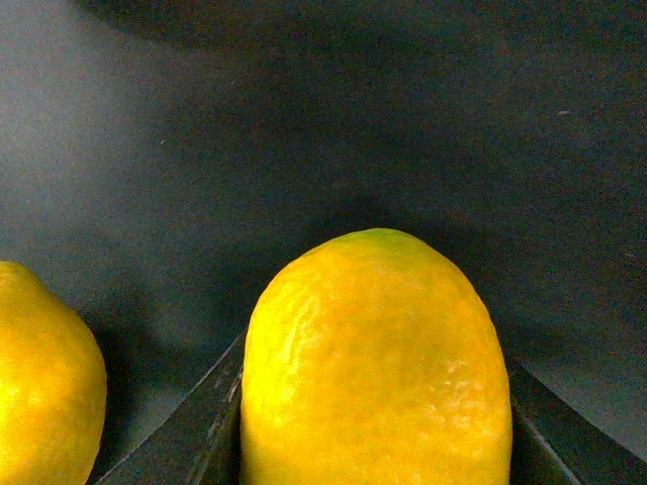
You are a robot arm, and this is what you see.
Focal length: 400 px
From where this photo was taken, how far away is the lemon @ 376,324, in centimetres? A rough figure will do. Number only.
Answer: 6
Of the two, the spot at 377,236 and the spot at 514,129, which one is farther back?
Answer: spot at 514,129
Find the distance between the spot at 584,176 and the camera. Give it in centimetres. A rough figure will do. Number only.
Answer: 13
Distance of the spot at 577,321 relative to the lemon @ 376,324, in centimetres? A rough figure will do. Number only.
Answer: 9
